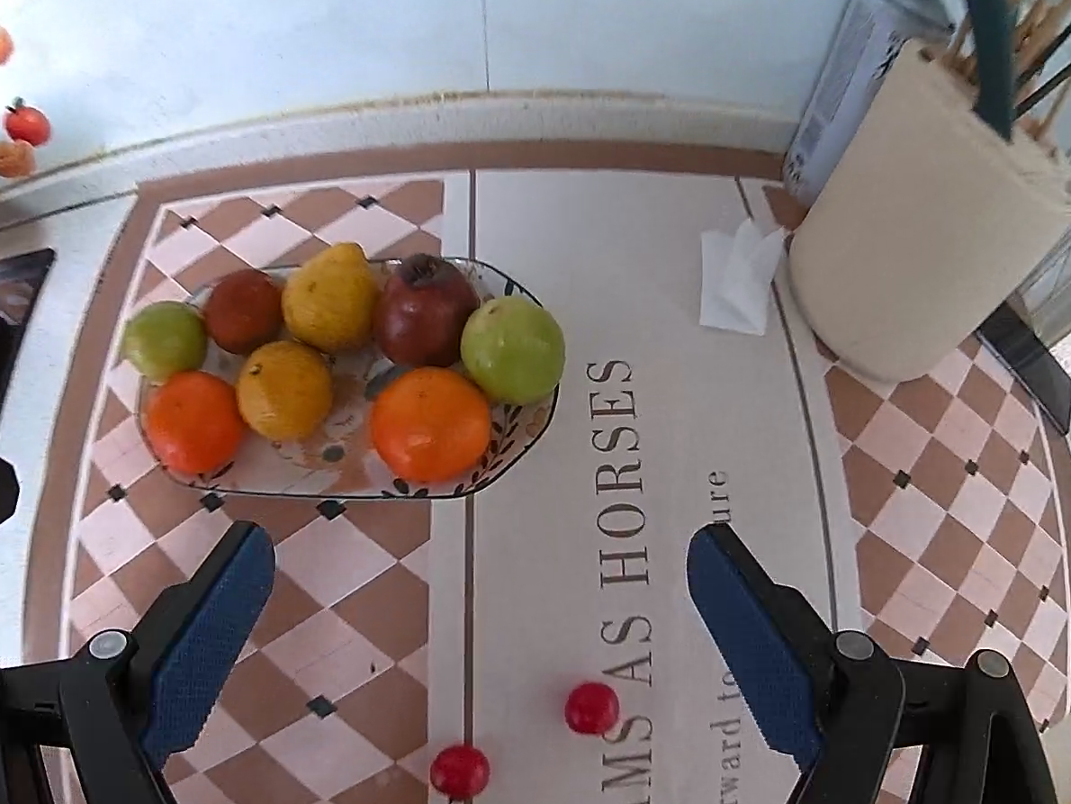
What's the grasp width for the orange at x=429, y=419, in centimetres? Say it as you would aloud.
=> Six centimetres
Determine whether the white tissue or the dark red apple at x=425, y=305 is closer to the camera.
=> The dark red apple
